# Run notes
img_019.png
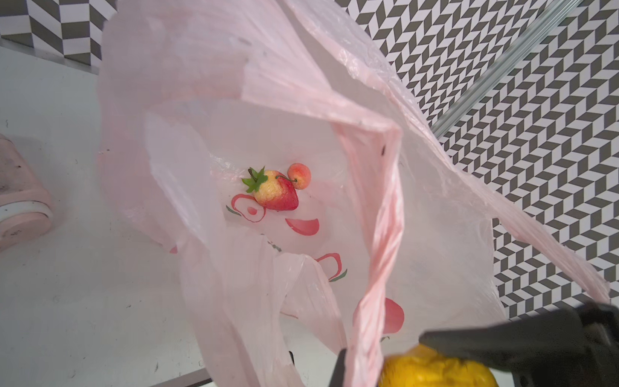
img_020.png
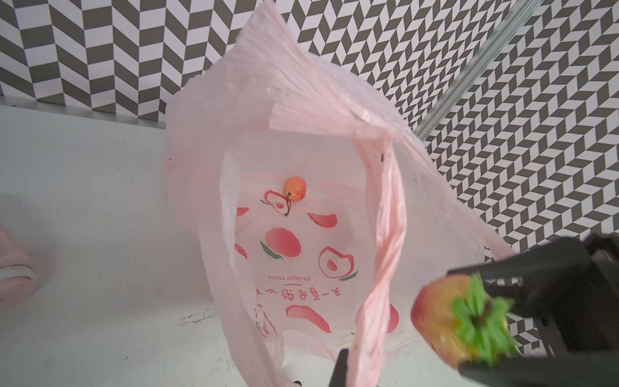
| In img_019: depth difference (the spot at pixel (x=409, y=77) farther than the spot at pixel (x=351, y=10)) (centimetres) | 13.7 |
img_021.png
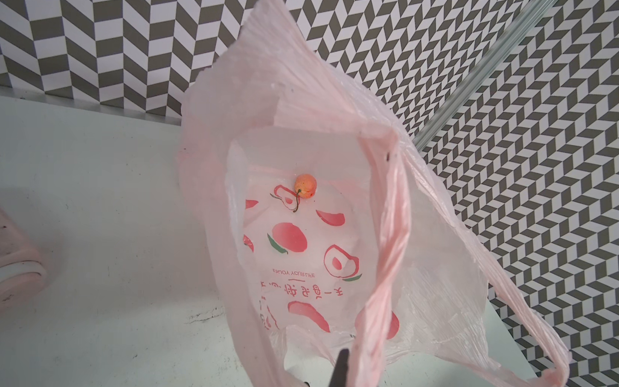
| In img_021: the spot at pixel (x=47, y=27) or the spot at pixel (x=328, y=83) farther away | spot at pixel (x=47, y=27) |
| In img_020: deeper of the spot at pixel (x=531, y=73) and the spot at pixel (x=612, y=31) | spot at pixel (x=531, y=73) |
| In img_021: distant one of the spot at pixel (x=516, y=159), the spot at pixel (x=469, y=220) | spot at pixel (x=469, y=220) |
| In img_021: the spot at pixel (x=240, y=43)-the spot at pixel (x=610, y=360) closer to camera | spot at pixel (x=240, y=43) |
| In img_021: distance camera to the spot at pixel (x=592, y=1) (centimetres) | 46.1 |
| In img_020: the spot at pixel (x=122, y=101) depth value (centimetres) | 40.4 |
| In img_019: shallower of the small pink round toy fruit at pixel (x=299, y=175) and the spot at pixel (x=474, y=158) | small pink round toy fruit at pixel (x=299, y=175) |
